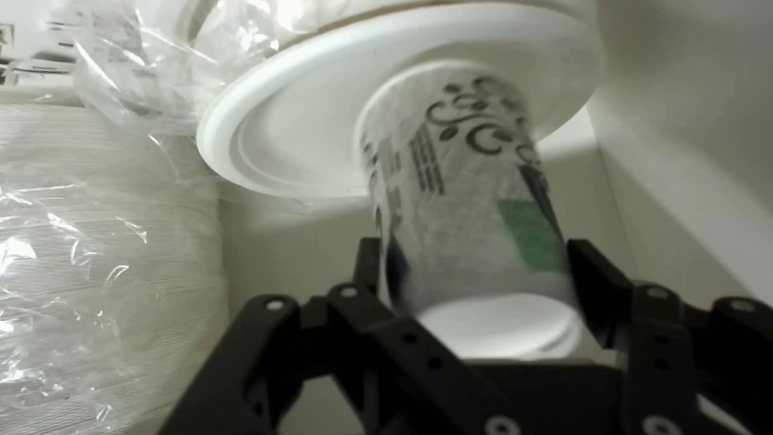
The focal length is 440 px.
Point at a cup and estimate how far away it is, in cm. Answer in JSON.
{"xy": [476, 275], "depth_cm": 13.5}
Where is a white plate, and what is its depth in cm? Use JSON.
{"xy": [278, 121], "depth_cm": 24.7}
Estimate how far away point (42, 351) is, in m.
0.24
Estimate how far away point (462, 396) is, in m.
0.07
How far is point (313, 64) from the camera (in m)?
0.18
